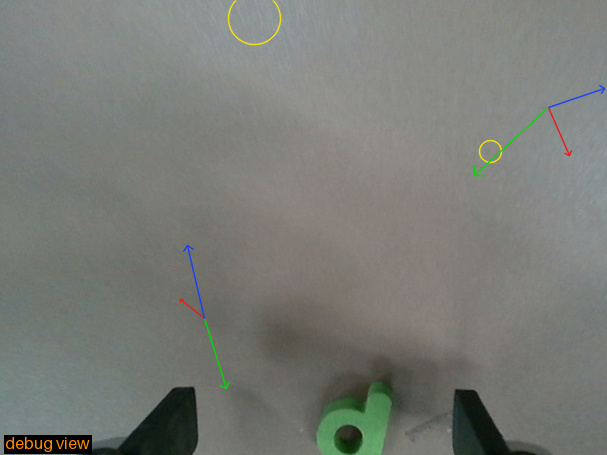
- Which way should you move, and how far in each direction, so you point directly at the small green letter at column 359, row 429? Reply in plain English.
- The lateral and vertical move bringing the gripper in line with the small green letter at column 359, row 429 is 0.013 meters right and 0.001 meters down.
